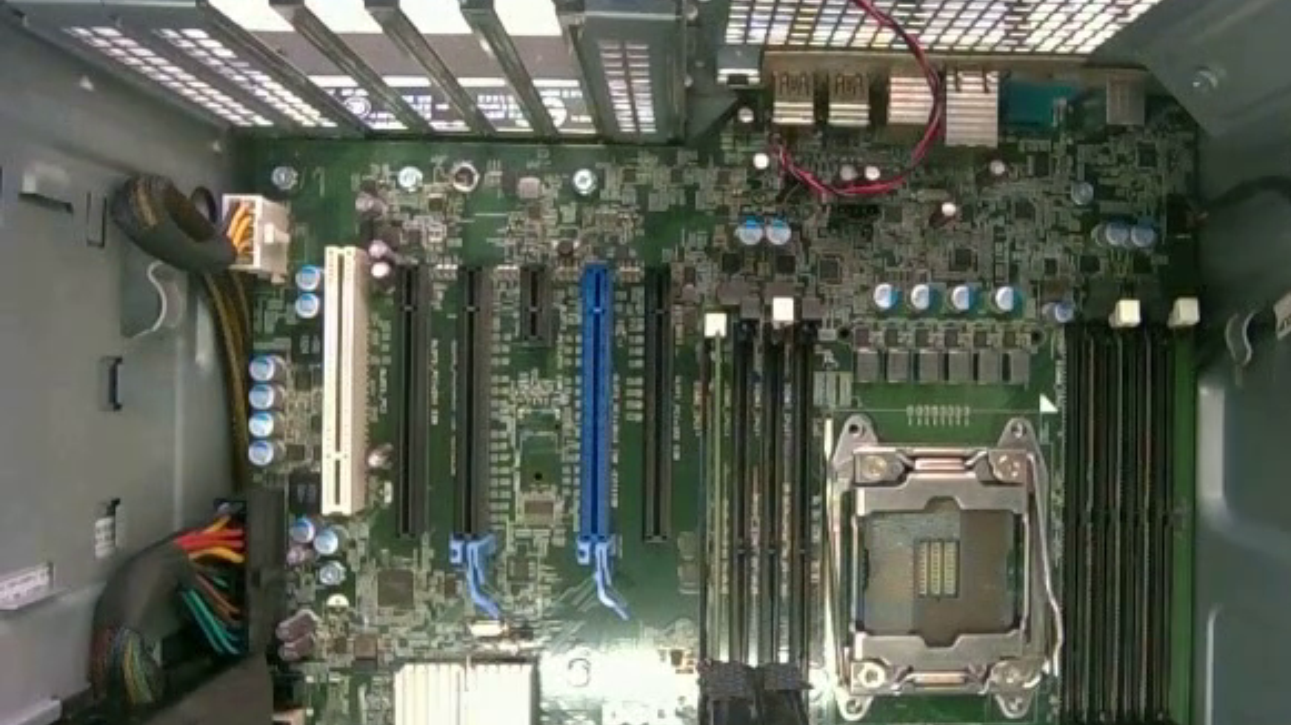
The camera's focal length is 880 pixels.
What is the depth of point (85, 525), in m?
0.224
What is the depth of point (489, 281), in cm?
29.5
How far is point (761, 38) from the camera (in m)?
0.258
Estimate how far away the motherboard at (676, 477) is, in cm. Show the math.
Physical span ≈ 31.0 cm
Opposite edges: (282, 488), (1189, 465)
Span in the image = √((1189 - 282)² + (488 - 465)²) = 907 px
Distance = focal length · physical span / span in the image = 880 · 31.0 / 907 = 30.1 cm
